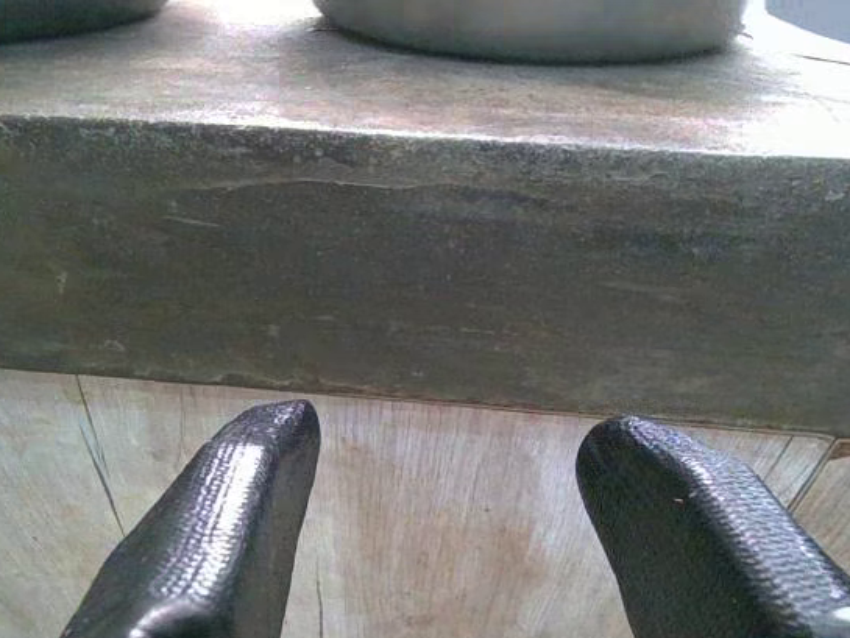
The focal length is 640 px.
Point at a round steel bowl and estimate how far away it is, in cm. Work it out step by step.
Location: (509, 30)
Endpoints: (356, 31), (736, 31)
Size in the image = 736 - 356 = 380 px
Actual size ≈ 12.3 cm
Distance = focal length × actual size / size in the image = 640 × 12.3 / 380 = 20.7 cm
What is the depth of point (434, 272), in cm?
15.7
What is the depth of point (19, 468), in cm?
25.6
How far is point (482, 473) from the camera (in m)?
0.231
